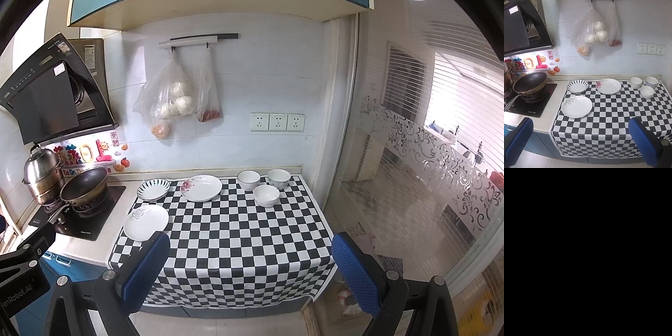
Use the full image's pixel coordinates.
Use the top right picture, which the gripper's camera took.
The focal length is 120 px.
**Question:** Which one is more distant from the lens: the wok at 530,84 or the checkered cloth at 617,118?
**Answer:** The wok is deeper.

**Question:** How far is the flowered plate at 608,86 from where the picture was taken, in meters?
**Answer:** 0.949 m, roughly.

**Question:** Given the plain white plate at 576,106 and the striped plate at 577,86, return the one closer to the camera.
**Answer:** The plain white plate, it seems.

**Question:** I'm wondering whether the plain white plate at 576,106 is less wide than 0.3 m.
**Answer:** Yes

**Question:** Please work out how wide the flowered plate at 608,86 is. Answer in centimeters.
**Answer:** Somewhere near 21.3 cm.

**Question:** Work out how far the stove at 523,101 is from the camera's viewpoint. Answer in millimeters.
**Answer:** 910 mm, roughly.

